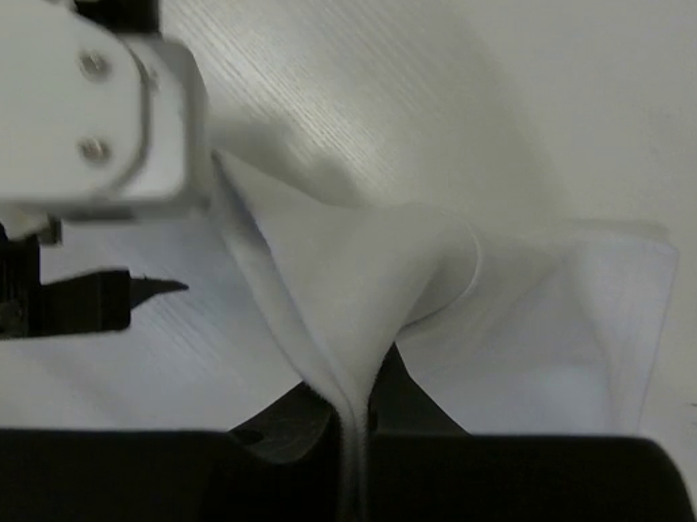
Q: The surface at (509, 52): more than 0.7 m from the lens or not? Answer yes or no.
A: No.
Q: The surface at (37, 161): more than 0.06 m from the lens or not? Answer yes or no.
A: Yes.
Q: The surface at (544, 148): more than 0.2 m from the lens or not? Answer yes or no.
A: Yes.
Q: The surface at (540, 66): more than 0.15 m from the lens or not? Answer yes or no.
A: Yes.
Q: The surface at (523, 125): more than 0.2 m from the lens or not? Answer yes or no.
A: Yes.
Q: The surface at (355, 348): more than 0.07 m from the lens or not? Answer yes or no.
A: Yes.
